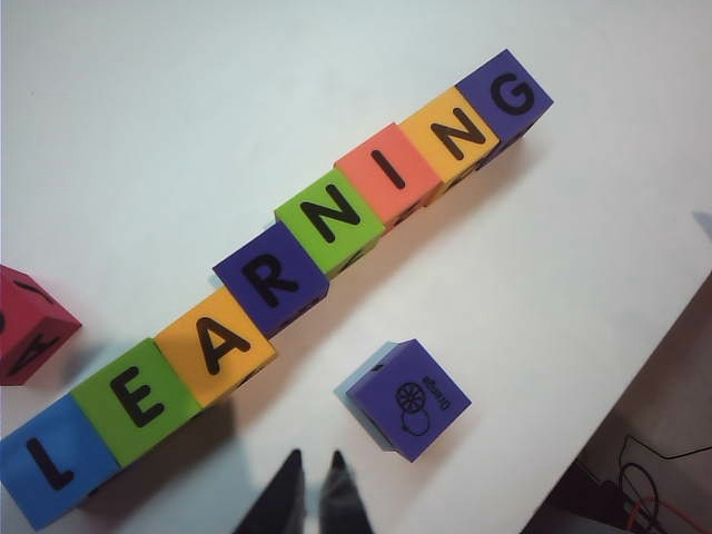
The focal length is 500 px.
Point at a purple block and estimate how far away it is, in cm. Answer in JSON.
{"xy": [408, 397], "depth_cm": 29.7}
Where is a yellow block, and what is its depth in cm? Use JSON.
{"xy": [214, 345], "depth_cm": 28.9}
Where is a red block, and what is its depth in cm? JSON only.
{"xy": [36, 325], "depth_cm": 27.9}
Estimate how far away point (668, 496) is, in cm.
111.6
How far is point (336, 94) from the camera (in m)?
0.39
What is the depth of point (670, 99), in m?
0.42
